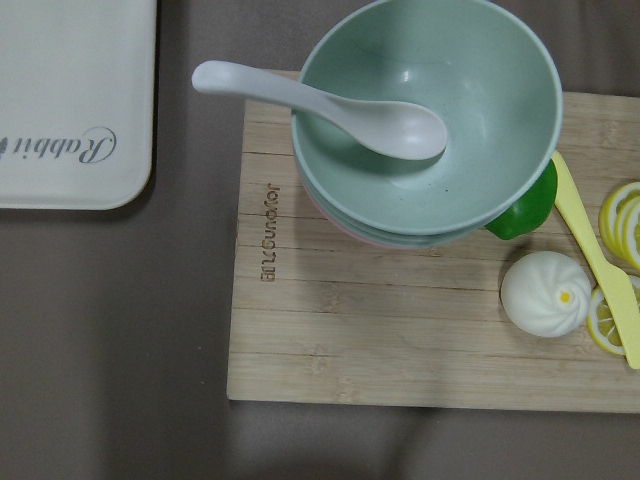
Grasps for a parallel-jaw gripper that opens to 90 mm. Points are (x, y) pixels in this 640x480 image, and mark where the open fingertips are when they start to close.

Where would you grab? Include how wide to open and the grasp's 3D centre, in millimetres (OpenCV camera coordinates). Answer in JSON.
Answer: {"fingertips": [[532, 349], [544, 238]], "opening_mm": 81, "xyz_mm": [158, 40, 337]}

